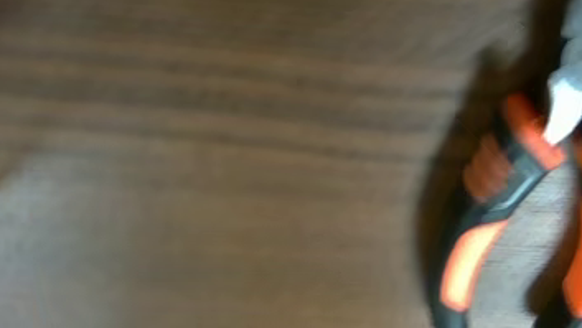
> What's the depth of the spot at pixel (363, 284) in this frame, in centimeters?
17.7 cm.
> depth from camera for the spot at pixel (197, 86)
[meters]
0.142 m.
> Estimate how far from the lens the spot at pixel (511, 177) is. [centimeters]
12.1 cm.
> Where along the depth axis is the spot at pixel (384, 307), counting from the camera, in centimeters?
18.2 cm.
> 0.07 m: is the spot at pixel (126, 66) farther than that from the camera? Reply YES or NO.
YES.
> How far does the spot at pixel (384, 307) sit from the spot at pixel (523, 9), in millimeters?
109 mm.
